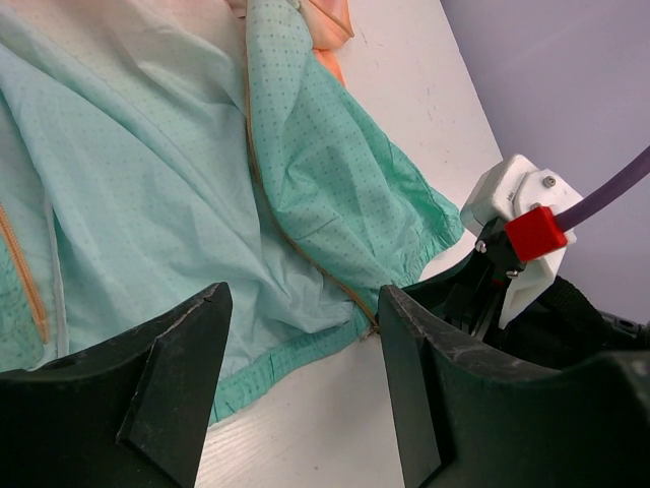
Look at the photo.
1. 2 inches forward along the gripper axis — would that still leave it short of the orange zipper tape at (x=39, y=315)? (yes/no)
no
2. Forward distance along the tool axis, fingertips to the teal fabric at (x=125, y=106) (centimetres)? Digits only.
14.4
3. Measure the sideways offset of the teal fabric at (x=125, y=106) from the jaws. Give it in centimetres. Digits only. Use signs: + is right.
-11.7
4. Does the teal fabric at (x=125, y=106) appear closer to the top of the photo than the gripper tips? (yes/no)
yes
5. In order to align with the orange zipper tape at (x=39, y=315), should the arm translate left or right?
left
